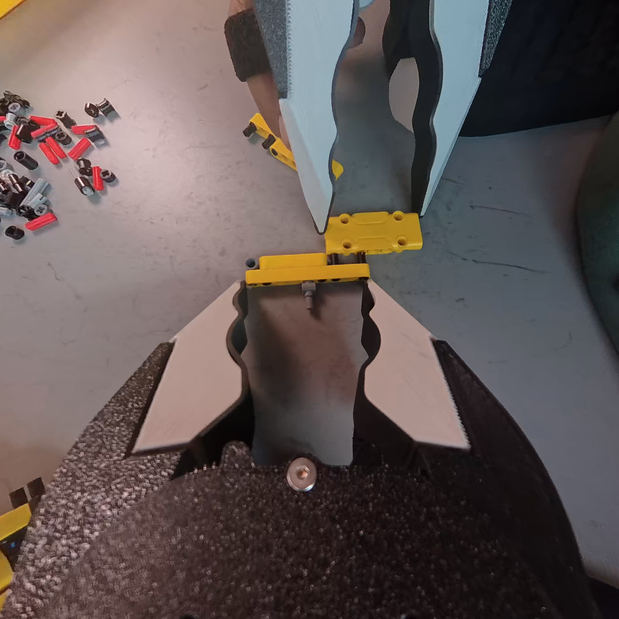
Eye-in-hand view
1. the spot at pixel 573,611 vs the spot at pixel 397,10, which is further away
Answer in a sentence.
That would be the spot at pixel 397,10.
2. Which one is farther, camera-wise: the spot at pixel 218,401 or the spot at pixel 279,53? Answer in a sentence.
The spot at pixel 279,53 sits farther back.
3. Between the spot at pixel 365,265 and the spot at pixel 391,381, which is nearer the lens? Tell me briefly.
the spot at pixel 391,381
4. What's the range from the camera to the spot at pixel 196,27? Tell me briefly.
About 7.7 in.
5. I need the actual distance from the spot at pixel 196,27 to the spot at pixel 397,10, not the on-screen one. Tell me briefly.
Somewhere around 6.5 in.
